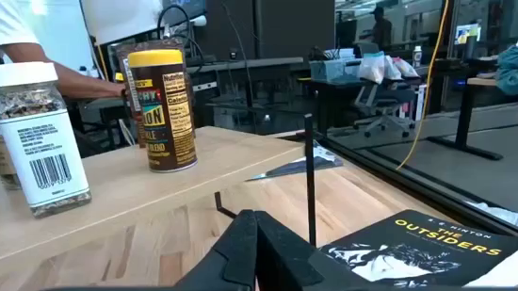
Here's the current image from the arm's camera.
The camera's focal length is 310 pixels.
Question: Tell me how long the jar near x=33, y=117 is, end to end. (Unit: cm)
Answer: My estimate is 11.1cm.

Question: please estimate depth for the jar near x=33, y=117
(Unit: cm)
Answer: It's 21.6cm away.

